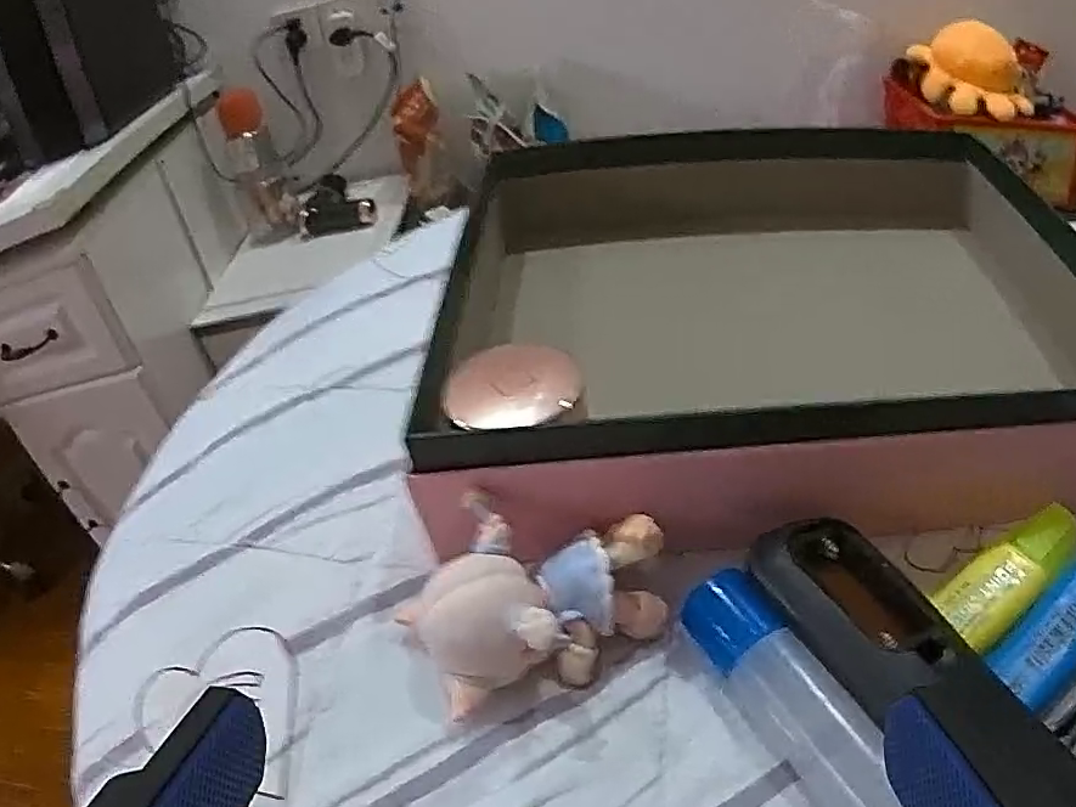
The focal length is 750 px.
<question>If the plush doll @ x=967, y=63 had been mistakenly moved to exactly where the round rose-gold compact is, which way would it need to go back in the image, left or right?</question>
<answer>Right.</answer>
<question>To line the round rose-gold compact up horizontally with the plush doll in the image, which way should it not slide, right or left?</question>
<answer>Left.</answer>
<question>Would `dist(the plush doll) > dist(the round rose-gold compact)` evaluate to true, with dist measured from the camera?</question>
<answer>Yes.</answer>
<question>If the arm drove the camera straight at either of the round rose-gold compact or the plush doll at the same speed, which would leave more time to stop before impact?</question>
<answer>The plush doll.</answer>
<question>Could the robot's hand more easily wrap fully around the round rose-gold compact than around the plush doll?</question>
<answer>Yes.</answer>
